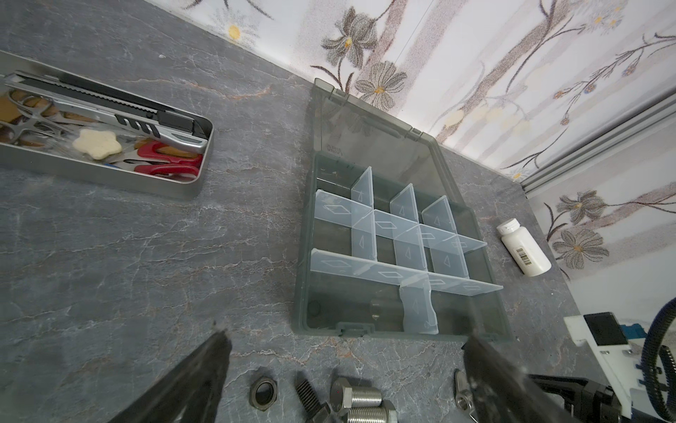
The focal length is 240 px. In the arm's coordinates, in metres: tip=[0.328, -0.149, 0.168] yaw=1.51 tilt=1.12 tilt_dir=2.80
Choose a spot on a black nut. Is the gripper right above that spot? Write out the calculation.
Black nut: at (262, 394)
Going straight down, the gripper lands at: (257, 359)
Gap right in the image ≈ 0.008 m
Gap up in the image ≈ -0.024 m
Image right, in the arm's axes = (cos(yaw), sin(yaw)) = (cos(1.51), sin(1.51)) = (0.061, 0.998)
Image up, in the arm's axes = (-sin(yaw), cos(yaw)) = (-0.998, 0.061)
Move = gap right × image right + gap up × image up = 0.008 × (0.061, 0.998) + (-0.024) × (-0.998, 0.061) = (0.024, 0.007) m
New position = tip + move = (0.328, -0.149) + (0.024, 0.007) = (0.352, -0.142) m
Length of the move = √(0.024² + 0.007²) = 0.025 m
Lined up (within 0.02 m)? 0.025 ≥ 0.02, so no
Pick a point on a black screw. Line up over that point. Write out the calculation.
Black screw: at (310, 397)
Going straight down, the gripper lands at: (257, 359)
Gap right in the image ≈ 0.048 m
Gap up in the image ≈ -0.026 m
Image right, in the arm's axes = (cos(yaw), sin(yaw)) = (cos(1.51), sin(1.51)) = (0.061, 0.998)
Image up, in the arm's axes = (-sin(yaw), cos(yaw)) = (-0.998, 0.061)
Move = gap right × image right + gap up × image up = 0.048 × (0.061, 0.998) + (-0.026) × (-0.998, 0.061) = (0.029, 0.046) m
New position = tip + move = (0.328, -0.149) + (0.029, 0.046) = (0.357, -0.103) m
Length of the move = √(0.029² + 0.046²) = 0.054 m
Already lined up (within 0.02 m)? 0.054 ≥ 0.02, so no
